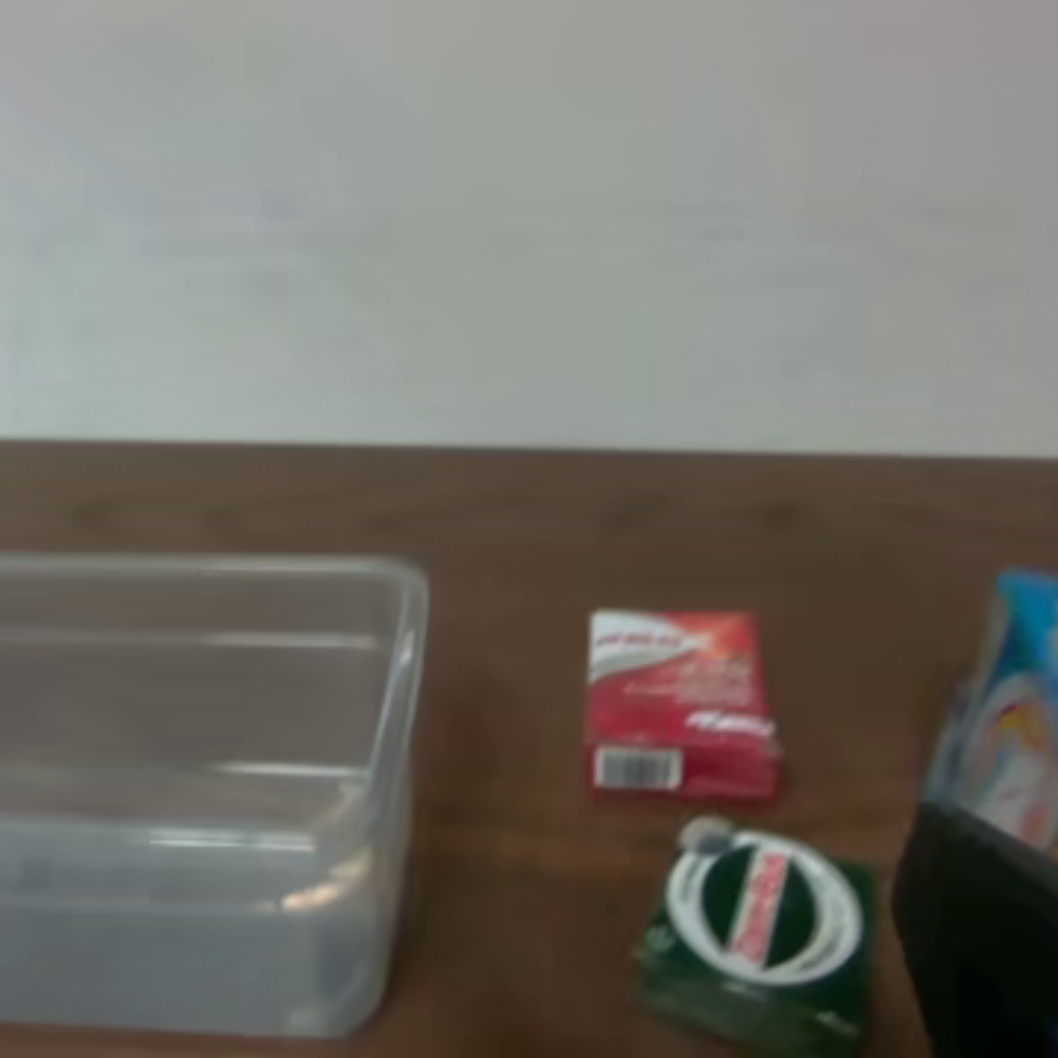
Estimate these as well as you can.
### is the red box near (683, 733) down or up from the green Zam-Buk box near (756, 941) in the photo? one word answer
up

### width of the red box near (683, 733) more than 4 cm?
yes

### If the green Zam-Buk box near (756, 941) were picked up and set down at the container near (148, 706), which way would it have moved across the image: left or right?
left

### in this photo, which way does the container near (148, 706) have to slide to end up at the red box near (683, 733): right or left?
right

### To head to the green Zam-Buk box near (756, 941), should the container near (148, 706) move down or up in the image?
down

